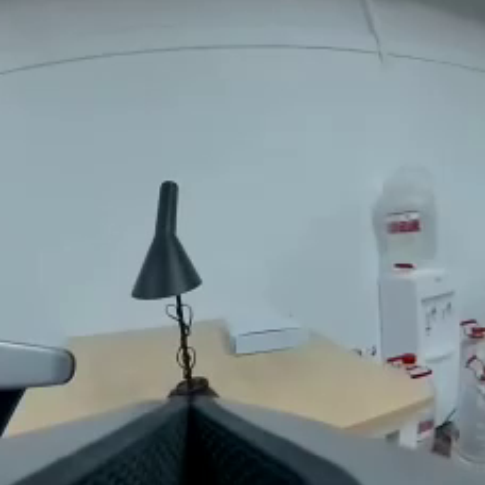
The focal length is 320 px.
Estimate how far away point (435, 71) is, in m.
1.723
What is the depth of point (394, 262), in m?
1.533
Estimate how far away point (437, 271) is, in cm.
136.3
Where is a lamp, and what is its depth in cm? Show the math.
Location: (169, 275)
Endpoints: (132, 292), (198, 286)
Size in the image = √((198 − 132)² + (292 − 286)²) = 66 px
Real size ≈ 13.0 cm
Depth = focal length × real size ÷ size in the image = 320 × 13.0 ÷ 66 = 63.0 cm
